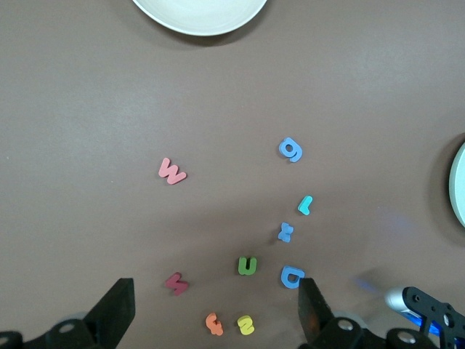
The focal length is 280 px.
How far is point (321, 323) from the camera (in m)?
0.113
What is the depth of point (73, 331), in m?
0.101
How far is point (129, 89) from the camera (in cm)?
35.5
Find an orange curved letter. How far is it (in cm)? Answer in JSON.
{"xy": [213, 323], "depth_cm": 38.6}
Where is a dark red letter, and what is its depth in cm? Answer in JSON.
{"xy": [176, 283], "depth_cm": 37.3}
